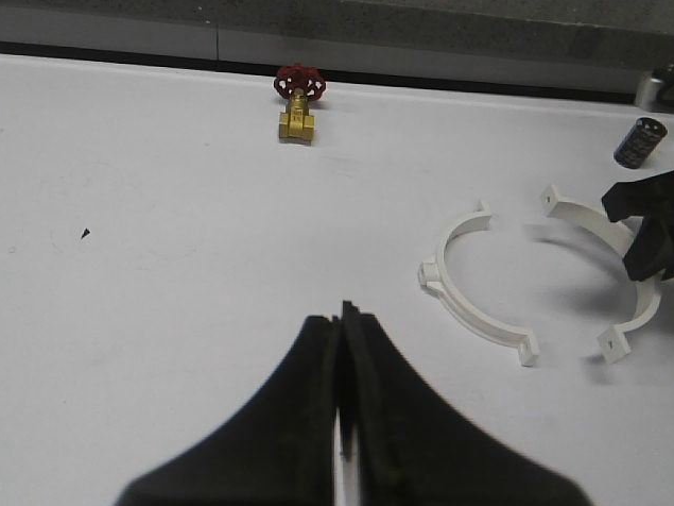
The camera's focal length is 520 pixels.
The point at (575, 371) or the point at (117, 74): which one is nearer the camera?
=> The point at (575, 371).
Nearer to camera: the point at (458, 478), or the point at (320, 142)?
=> The point at (458, 478).
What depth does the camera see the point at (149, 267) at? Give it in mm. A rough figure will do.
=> 403 millimetres.
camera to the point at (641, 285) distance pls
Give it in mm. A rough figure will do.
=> 415 millimetres.
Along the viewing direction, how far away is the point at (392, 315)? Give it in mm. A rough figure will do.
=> 405 millimetres.
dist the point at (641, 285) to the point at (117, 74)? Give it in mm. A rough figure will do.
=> 527 millimetres.
